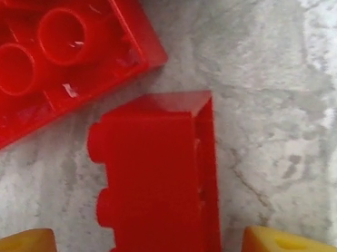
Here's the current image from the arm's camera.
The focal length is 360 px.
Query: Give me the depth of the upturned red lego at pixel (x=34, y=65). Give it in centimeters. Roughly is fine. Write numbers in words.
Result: eight centimetres
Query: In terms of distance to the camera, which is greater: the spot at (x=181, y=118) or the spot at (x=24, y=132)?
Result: the spot at (x=24, y=132)
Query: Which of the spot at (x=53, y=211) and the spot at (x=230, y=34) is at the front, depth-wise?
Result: the spot at (x=230, y=34)
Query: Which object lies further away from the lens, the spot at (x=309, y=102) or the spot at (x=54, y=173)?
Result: the spot at (x=54, y=173)
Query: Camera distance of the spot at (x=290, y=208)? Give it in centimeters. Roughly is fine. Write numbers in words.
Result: ten centimetres
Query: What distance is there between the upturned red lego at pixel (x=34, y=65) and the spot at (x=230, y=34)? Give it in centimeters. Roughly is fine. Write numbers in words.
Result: five centimetres
